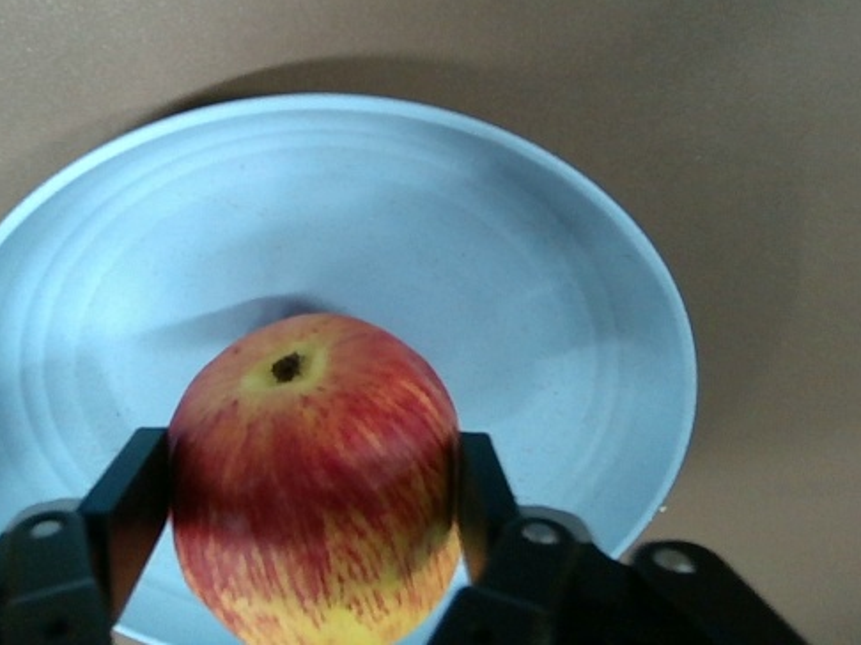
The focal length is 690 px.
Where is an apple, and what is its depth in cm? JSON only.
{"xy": [314, 481], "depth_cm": 12.7}
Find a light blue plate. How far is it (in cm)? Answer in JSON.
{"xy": [318, 222], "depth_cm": 17.1}
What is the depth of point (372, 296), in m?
0.183
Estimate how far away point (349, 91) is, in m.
0.161
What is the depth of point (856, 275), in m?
0.191
